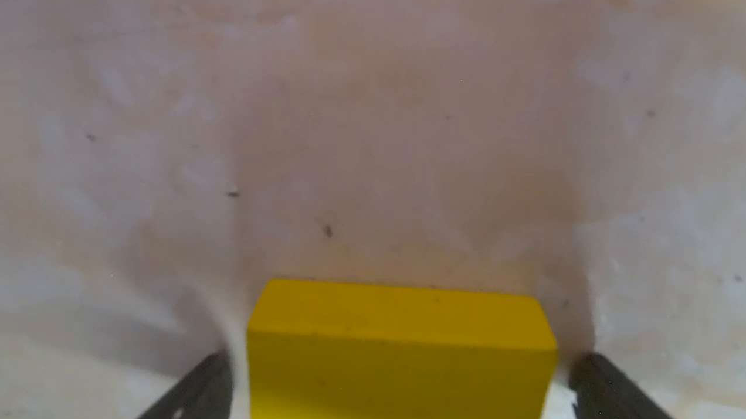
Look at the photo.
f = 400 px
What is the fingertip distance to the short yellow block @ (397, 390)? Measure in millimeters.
17 millimeters
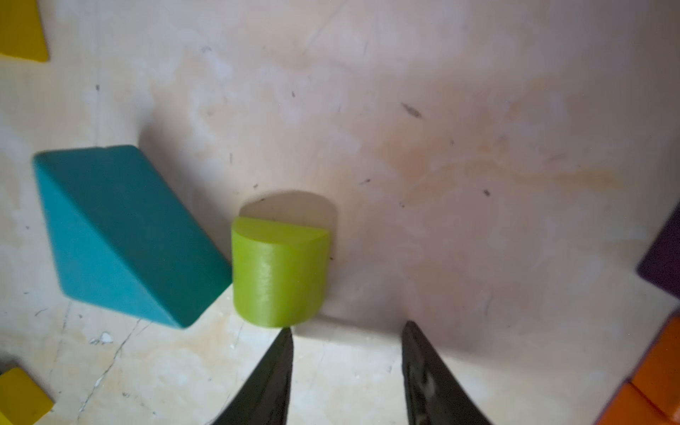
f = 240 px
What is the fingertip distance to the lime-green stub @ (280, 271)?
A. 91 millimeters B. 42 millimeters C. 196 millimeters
B. 42 millimeters
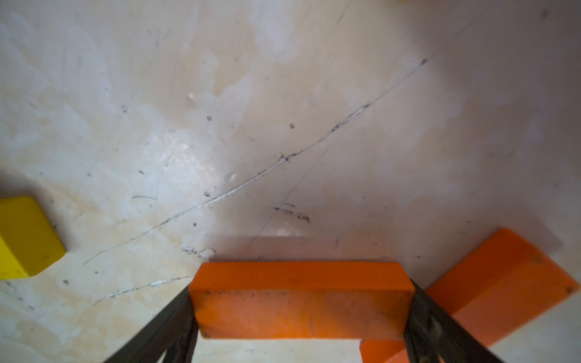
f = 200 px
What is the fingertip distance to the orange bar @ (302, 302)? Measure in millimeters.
16 millimeters
